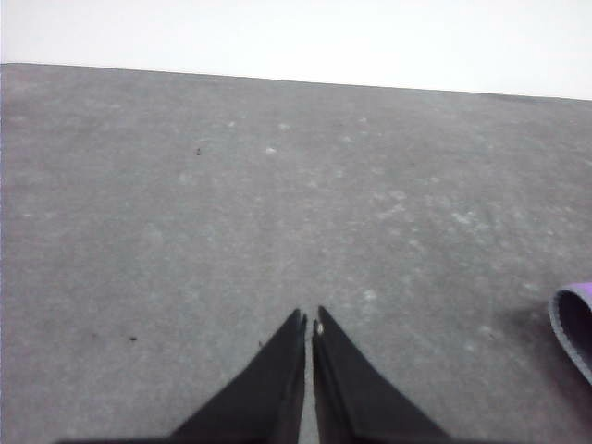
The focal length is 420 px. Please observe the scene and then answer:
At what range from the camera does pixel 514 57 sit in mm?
682

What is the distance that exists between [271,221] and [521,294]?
20.0 centimetres

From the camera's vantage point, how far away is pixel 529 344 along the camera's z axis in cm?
27.0

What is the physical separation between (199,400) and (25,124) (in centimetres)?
40.9

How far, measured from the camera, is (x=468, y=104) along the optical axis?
665 millimetres

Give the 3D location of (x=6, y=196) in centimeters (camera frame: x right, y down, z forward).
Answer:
(-25.0, -2.1, 35.1)

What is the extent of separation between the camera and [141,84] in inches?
24.02

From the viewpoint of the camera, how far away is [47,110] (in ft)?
1.65

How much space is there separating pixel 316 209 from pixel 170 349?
0.599 feet

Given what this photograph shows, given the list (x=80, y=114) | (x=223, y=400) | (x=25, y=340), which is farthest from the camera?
(x=80, y=114)

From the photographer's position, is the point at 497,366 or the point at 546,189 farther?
the point at 546,189

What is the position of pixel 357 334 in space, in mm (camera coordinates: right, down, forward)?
(31, 71, 264)

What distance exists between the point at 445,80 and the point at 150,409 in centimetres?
66.0

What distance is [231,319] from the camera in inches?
10.42

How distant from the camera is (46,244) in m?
0.31

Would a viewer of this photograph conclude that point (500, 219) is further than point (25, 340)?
Yes

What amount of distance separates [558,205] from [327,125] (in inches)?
10.99

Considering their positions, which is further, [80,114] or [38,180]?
[80,114]

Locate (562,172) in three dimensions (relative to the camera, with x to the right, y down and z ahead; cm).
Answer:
(29.6, -5.7, 49.1)

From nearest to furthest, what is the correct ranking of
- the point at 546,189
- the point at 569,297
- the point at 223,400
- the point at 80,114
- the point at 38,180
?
the point at 223,400 < the point at 569,297 < the point at 38,180 < the point at 546,189 < the point at 80,114

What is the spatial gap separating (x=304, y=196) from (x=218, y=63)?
0.37 m

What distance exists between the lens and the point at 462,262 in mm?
334

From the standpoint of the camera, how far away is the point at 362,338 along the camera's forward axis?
0.26 m
